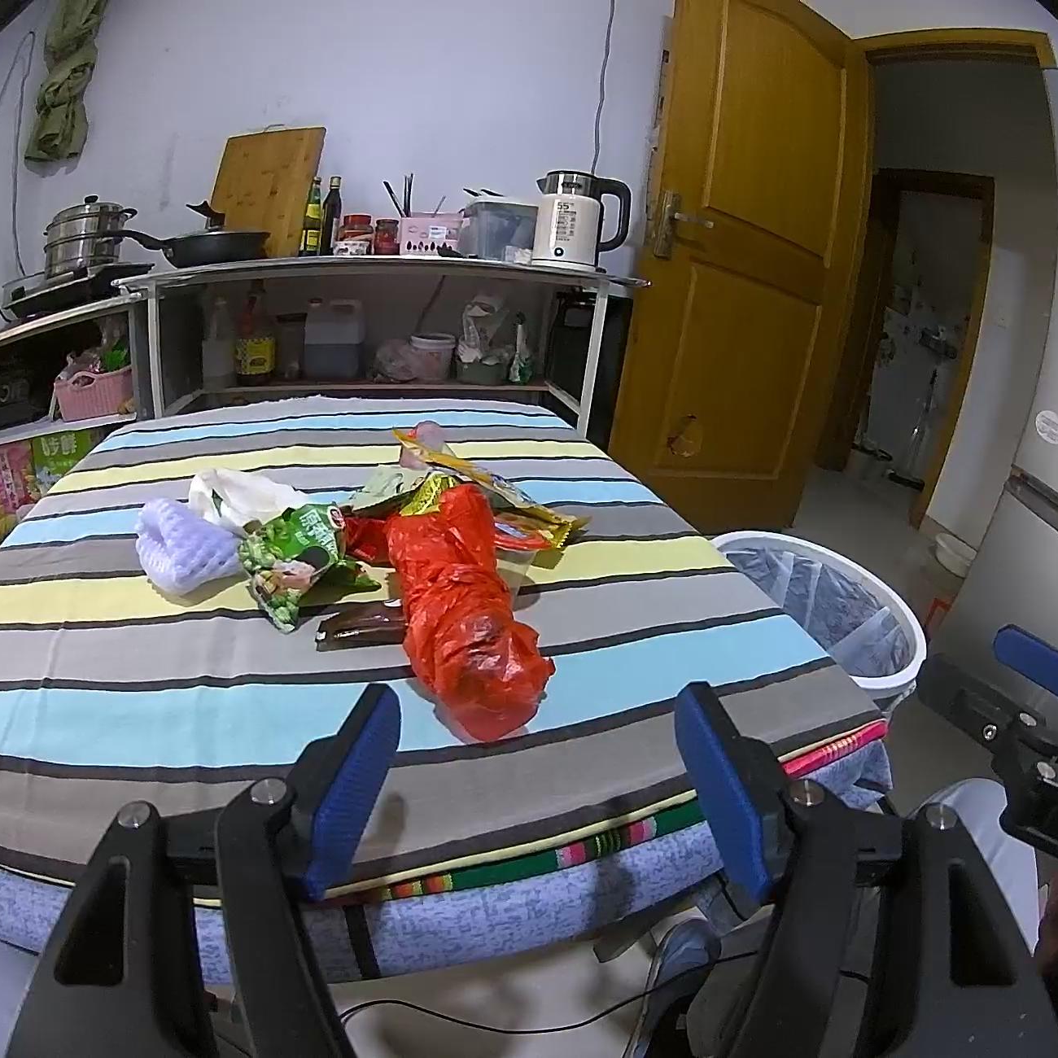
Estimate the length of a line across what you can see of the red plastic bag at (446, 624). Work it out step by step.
Real size ≈ 4.7 cm
Edges: (404, 642), (509, 599)
Size in the image = √((509 - 404)² + (642 - 599)²) = 113 px
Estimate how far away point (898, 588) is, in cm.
144.0
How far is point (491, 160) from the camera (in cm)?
110.0
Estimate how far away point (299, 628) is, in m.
0.230
